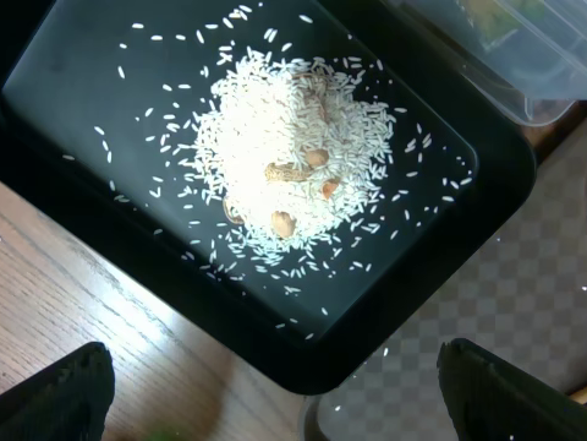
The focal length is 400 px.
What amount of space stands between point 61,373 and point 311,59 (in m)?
0.198

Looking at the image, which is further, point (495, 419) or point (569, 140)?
point (569, 140)

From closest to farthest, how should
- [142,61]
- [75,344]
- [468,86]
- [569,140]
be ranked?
[468,86], [142,61], [569,140], [75,344]

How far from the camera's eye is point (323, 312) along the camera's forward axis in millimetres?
263

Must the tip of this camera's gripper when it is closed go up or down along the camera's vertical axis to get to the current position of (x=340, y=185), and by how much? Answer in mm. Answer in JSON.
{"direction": "up", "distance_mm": 55}

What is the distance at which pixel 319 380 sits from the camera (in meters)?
0.240

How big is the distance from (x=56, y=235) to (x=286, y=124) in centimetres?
16.2

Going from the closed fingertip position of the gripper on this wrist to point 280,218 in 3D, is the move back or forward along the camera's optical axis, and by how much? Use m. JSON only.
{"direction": "forward", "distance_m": 0.147}

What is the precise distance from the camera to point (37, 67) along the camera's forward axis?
0.218 metres

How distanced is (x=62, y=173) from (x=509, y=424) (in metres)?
0.248

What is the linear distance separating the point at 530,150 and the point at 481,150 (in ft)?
0.123

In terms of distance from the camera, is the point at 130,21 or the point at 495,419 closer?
the point at 495,419

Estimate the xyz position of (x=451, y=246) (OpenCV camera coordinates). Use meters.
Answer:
(0.092, 0.015, 0.235)

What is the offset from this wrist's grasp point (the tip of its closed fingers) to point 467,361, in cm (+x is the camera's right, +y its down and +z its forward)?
(4.1, -0.5, -1.3)

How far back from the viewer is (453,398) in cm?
9.0

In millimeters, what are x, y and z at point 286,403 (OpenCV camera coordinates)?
(-5, 131, 283)

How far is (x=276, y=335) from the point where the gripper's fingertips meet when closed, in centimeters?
17.3

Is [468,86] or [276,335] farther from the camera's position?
[276,335]

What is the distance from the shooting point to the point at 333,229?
0.248 metres

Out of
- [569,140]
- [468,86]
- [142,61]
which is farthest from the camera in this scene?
[569,140]

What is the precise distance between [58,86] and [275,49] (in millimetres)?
127

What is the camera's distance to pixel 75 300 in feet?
0.844

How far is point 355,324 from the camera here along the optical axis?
0.256 m

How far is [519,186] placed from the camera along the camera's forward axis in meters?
0.214

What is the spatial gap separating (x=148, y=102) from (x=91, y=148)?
0.045 m

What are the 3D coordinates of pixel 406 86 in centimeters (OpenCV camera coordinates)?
(6.4, -7.6, 22.8)

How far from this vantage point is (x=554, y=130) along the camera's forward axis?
238 mm
